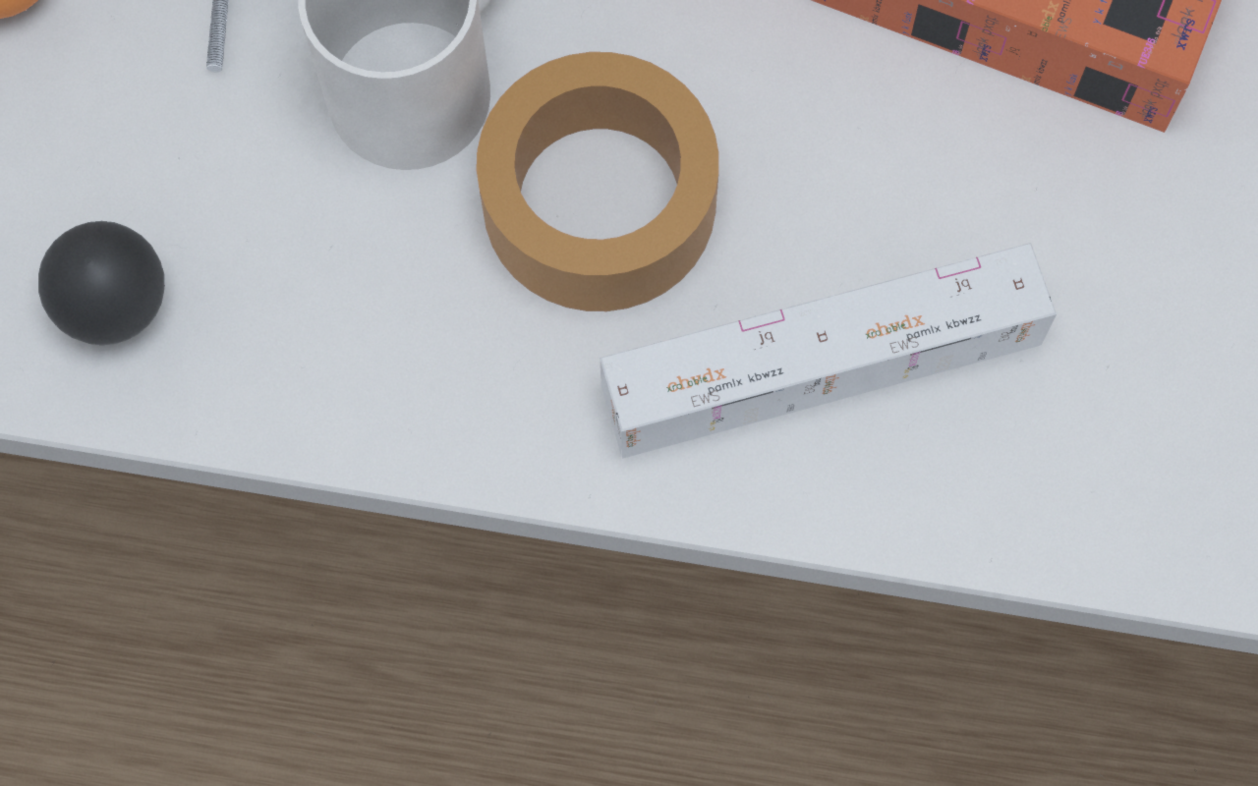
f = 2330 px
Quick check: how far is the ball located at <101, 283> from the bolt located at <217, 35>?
Somewhere around 156 millimetres.
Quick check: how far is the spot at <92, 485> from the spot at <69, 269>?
Somewhere around 796 millimetres.
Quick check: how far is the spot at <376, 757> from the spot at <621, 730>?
Somewhere around 184 millimetres.
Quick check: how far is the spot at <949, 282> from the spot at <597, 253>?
Somewhere around 159 millimetres.
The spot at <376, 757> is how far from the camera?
The depth is 1742 millimetres.
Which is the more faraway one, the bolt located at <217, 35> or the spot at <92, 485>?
The spot at <92, 485> is farther.
